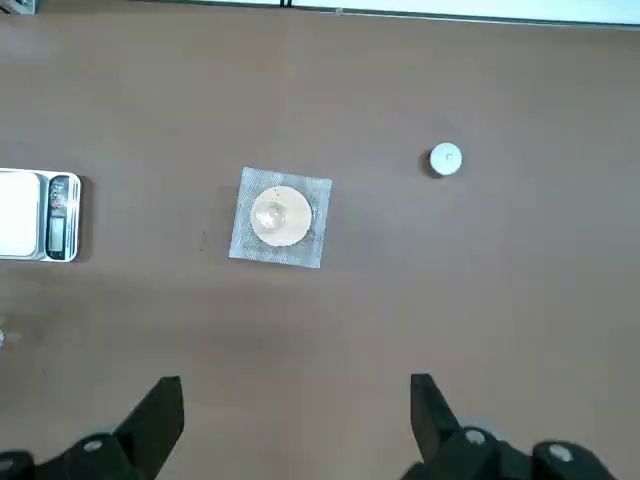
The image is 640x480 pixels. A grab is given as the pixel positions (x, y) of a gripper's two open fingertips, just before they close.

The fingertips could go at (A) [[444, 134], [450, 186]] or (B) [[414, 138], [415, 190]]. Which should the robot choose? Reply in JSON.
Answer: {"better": "A", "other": "misses"}

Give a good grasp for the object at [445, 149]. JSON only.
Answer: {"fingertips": [[430, 143], [452, 179]]}

